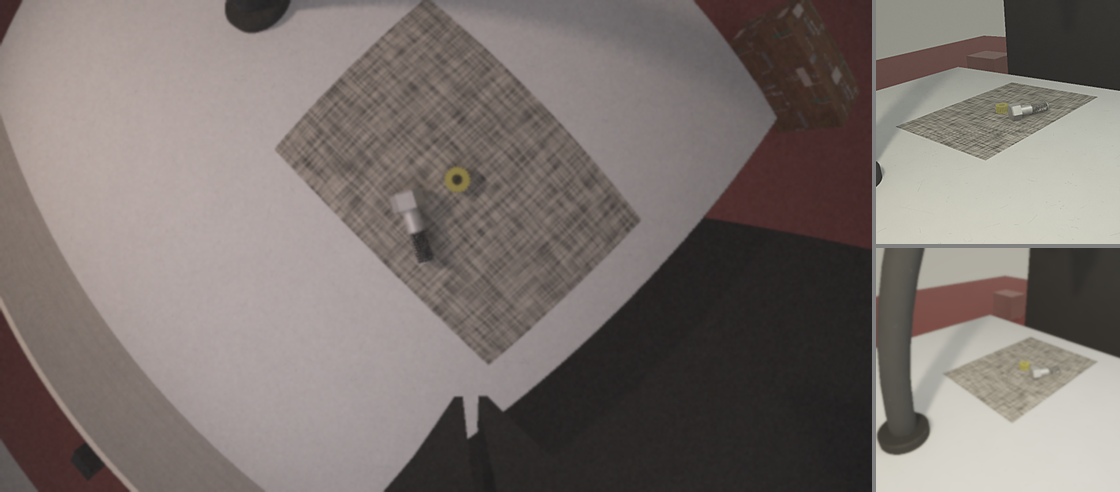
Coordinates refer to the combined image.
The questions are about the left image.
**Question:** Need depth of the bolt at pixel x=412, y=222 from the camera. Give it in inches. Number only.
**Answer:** 15.8

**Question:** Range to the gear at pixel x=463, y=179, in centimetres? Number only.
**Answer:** 40.3

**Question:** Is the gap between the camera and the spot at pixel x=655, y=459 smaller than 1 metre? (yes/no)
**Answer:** yes

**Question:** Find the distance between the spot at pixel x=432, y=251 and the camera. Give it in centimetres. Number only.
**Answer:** 43.1

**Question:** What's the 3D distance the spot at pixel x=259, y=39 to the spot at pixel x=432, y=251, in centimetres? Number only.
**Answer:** 33.9

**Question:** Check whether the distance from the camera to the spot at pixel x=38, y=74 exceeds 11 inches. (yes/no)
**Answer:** yes

